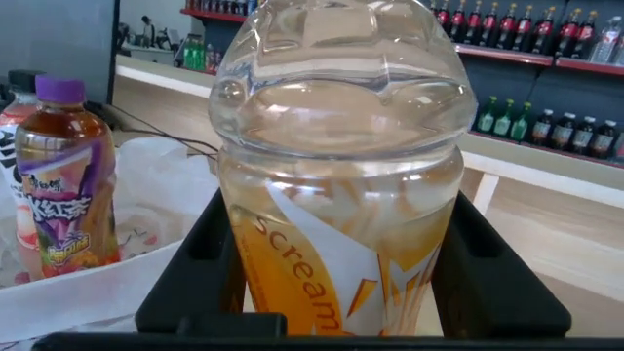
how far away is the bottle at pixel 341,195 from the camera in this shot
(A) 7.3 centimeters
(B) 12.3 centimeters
(A)

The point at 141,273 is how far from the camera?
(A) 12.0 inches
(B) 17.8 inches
(A)

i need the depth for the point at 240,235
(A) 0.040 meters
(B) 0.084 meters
(B)

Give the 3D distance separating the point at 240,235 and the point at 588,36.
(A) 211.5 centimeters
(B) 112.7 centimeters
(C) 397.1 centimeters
(A)

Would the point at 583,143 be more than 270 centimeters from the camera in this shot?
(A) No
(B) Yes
(A)

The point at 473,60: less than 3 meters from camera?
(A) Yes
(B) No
(A)

